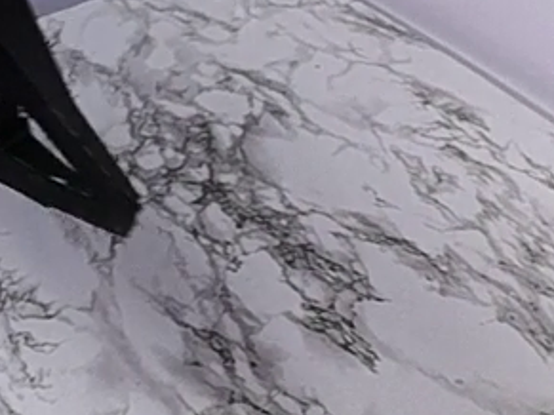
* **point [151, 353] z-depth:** 414 millimetres
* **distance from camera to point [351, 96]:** 616 millimetres
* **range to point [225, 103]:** 600 millimetres
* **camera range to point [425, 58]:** 666 millimetres
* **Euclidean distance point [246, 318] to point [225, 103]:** 237 millimetres
